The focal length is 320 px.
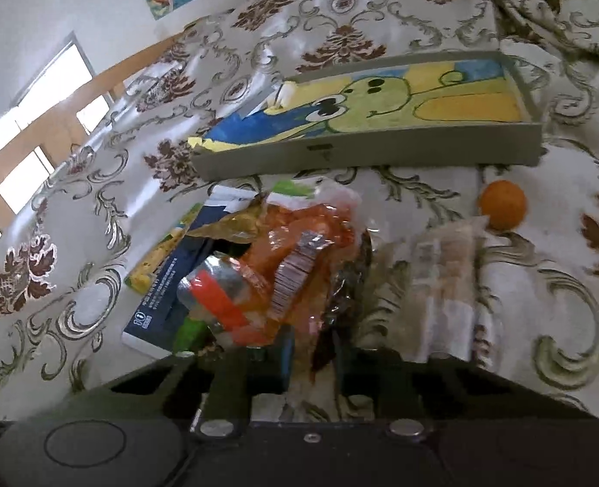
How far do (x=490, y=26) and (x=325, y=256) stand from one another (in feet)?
1.72

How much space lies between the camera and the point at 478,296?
13.8 centimetres

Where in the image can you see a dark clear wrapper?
[348, 287]

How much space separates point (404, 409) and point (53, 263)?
38.9 cm

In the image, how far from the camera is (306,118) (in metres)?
0.40

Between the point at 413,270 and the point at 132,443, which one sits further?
the point at 413,270

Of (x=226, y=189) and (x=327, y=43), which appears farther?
(x=327, y=43)

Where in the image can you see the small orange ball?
[502, 204]

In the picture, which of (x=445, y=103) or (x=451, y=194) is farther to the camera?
(x=445, y=103)

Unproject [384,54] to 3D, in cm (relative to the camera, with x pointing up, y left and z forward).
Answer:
(33.2, -14.3, 48.1)

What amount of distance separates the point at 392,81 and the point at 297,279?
0.34m

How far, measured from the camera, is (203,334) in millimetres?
197

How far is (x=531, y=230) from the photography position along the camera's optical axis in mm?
172

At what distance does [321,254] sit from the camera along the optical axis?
0.612 feet

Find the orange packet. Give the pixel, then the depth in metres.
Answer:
(292, 257), 0.184 metres

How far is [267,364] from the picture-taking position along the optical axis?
9.0cm

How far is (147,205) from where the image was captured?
34.0 cm

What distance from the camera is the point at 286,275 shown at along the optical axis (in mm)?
182

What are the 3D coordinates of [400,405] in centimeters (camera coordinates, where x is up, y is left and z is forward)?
(-3.4, -2.1, 6.0)

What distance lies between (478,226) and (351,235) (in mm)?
80
